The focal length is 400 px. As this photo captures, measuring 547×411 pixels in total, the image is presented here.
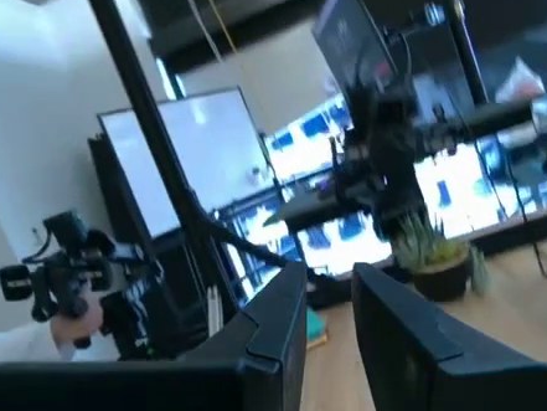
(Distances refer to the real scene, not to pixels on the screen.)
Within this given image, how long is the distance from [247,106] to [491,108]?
110.95 inches

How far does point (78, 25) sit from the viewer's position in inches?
129.79

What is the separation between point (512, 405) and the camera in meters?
0.040

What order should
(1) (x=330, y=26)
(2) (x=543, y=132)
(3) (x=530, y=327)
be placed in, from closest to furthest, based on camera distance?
(3) (x=530, y=327) → (1) (x=330, y=26) → (2) (x=543, y=132)

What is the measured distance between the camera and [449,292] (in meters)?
0.574

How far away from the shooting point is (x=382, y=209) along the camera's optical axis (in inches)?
26.52

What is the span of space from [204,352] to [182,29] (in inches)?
150.94

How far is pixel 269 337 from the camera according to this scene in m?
0.065

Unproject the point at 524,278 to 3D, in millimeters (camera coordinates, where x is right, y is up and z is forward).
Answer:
(361, -105, 557)

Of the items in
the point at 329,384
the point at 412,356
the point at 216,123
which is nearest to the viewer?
the point at 412,356

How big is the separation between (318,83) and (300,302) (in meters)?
3.603

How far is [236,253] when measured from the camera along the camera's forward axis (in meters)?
0.801

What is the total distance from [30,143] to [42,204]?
17.03 inches

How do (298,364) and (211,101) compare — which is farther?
(211,101)

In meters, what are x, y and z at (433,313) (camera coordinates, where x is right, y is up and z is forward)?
(0.030, -0.020, 0.072)

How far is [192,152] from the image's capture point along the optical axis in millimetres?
3310

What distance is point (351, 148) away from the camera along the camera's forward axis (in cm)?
58.9

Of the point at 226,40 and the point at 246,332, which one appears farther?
the point at 226,40

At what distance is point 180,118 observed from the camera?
129.56 inches

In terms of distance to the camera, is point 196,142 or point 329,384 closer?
point 329,384

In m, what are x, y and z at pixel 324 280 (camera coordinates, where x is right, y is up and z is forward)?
(0.098, -0.142, 0.765)

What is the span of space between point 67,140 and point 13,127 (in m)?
0.390

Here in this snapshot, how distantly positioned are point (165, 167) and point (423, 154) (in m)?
0.455
